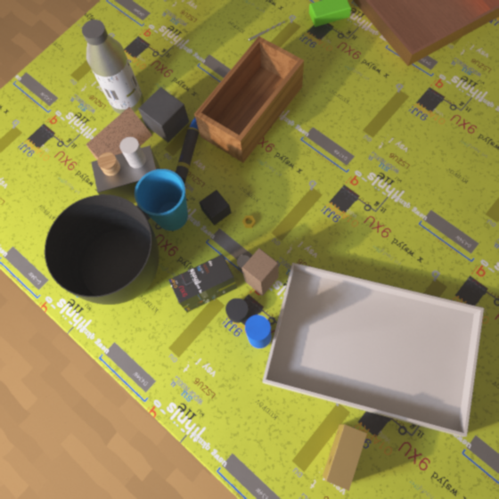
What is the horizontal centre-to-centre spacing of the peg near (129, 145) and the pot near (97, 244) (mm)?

Roughly 138 mm.

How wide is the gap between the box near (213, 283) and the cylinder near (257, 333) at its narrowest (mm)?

Roughly 58 mm.

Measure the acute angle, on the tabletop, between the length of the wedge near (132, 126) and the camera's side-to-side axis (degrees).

Roughly 46°.

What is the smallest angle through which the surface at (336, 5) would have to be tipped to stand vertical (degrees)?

Roughly 89°.

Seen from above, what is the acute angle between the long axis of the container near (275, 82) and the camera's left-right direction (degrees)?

Roughly 55°.

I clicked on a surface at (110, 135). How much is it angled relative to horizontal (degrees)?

Roughly 47°.

